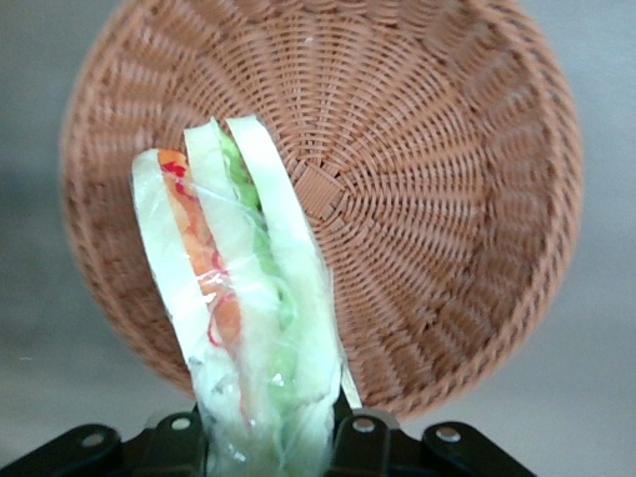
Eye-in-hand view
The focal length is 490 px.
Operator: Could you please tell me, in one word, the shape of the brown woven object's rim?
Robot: Round
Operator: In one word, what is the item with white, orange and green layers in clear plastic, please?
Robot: Sandwich
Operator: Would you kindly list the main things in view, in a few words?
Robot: Wrapped sandwich, wicker basket, black gripper
Operator: does the sandwich seen at (244, 311) sit closer to the lens than point (84, 287) does
Robot: Yes
